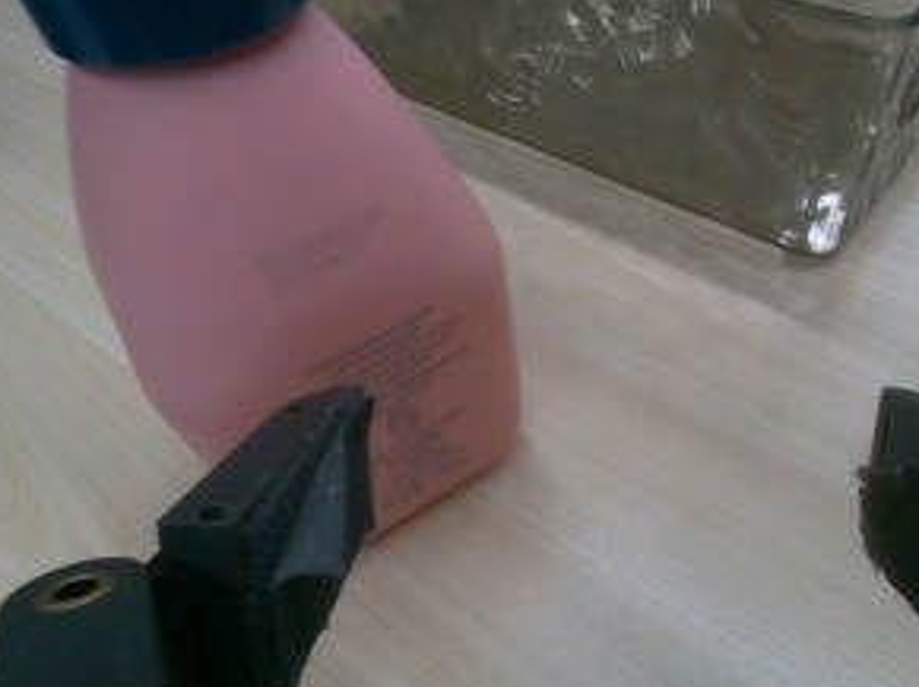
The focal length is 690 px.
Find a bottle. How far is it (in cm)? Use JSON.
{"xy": [302, 267], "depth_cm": 10.7}
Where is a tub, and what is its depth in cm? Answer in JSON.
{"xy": [708, 106], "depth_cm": 20.3}
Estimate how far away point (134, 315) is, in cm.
10.8
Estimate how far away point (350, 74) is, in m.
0.107
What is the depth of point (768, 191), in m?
0.214
